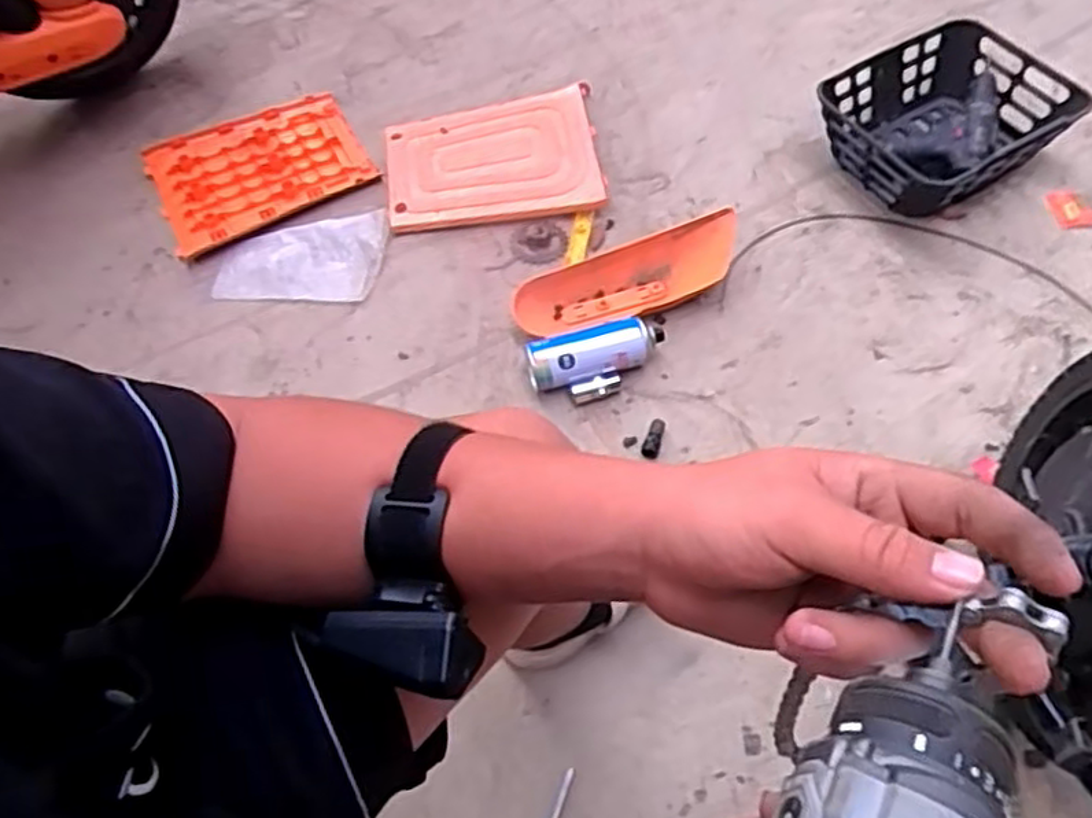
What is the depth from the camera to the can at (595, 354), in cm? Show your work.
Edges: (527, 369), (664, 335)
Physical span parallel to the image plane ~ 18.6 cm
Span in the image = sqrt((664 - 527)**2 + (369 - 335)**2) = 141 px
Focal length ~ 830 px
Distance = focal length * physical span / span in the image = 830 * 18.6 / 141 = 109.5 cm
